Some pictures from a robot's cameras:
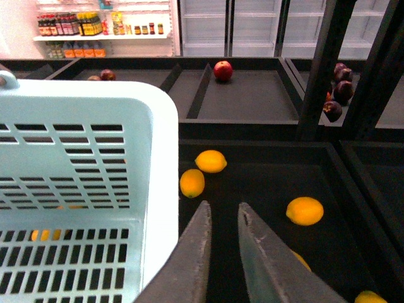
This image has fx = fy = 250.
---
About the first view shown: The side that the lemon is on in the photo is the right.
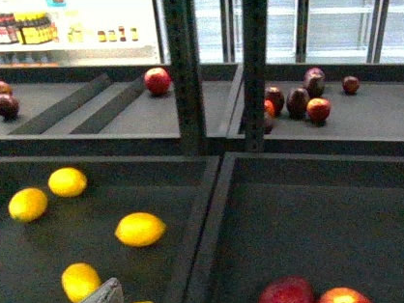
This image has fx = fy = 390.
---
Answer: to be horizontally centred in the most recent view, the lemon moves right.
